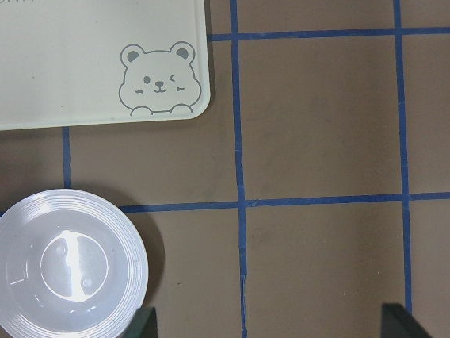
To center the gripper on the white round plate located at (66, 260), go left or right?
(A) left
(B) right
(A) left
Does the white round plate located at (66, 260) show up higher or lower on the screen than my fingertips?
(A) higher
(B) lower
(A) higher
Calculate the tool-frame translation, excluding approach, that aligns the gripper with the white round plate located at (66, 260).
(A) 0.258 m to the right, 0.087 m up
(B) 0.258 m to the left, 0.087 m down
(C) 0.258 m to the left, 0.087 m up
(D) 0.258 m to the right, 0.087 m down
(B) 0.258 m to the left, 0.087 m down
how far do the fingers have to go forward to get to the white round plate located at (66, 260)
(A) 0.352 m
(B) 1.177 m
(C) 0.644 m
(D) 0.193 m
(A) 0.352 m
